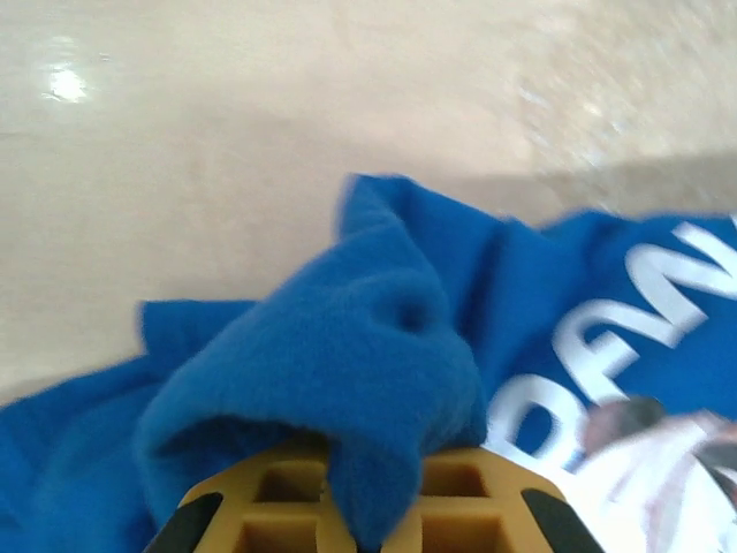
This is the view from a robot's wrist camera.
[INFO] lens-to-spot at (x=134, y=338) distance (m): 0.159
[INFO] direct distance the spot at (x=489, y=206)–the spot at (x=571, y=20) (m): 0.080
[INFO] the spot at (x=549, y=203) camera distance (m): 0.165
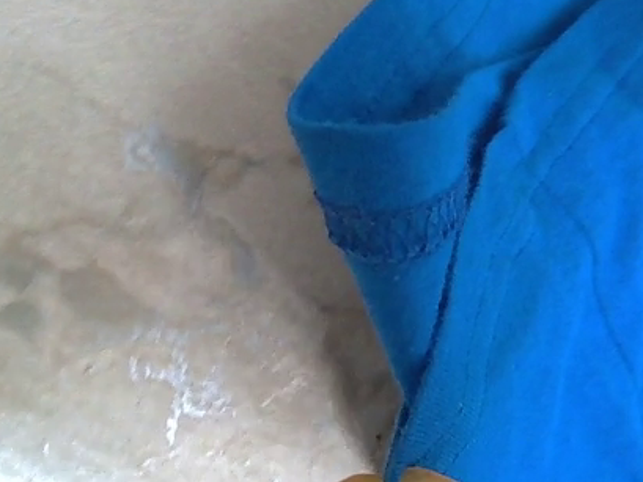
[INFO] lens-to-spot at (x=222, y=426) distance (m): 0.132
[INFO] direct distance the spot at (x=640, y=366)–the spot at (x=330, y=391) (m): 0.096
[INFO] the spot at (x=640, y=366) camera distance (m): 0.170
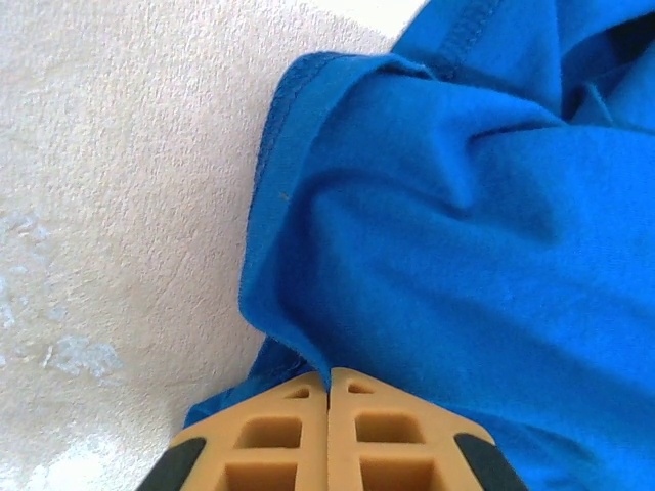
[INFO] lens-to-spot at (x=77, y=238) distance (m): 0.092
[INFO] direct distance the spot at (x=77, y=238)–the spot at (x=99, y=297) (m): 0.015
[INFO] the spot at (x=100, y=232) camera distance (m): 0.093
